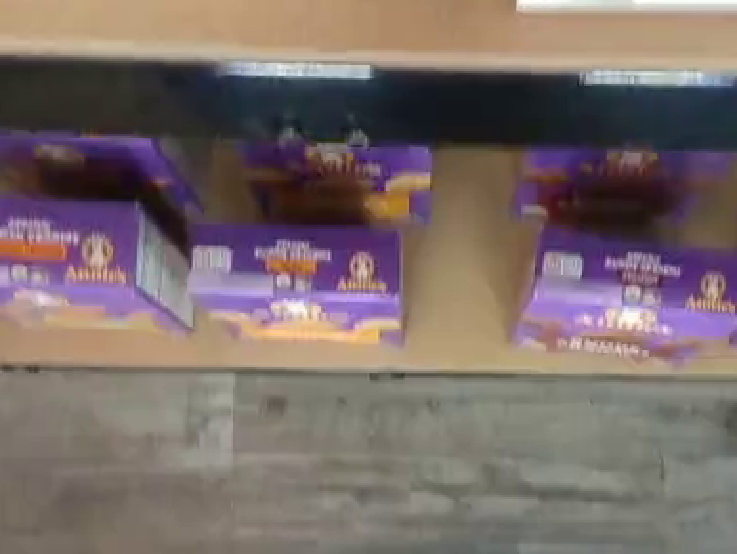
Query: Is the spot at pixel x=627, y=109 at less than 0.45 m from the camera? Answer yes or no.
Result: yes
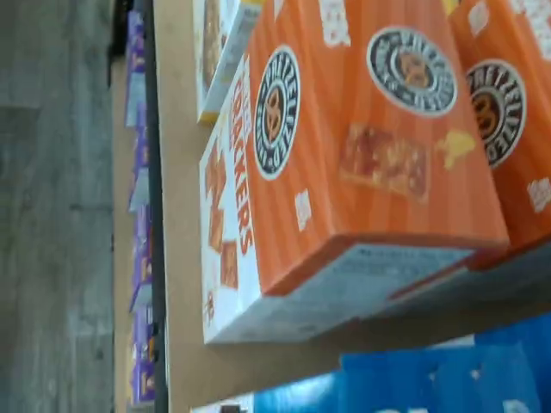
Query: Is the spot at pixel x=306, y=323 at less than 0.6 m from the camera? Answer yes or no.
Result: yes
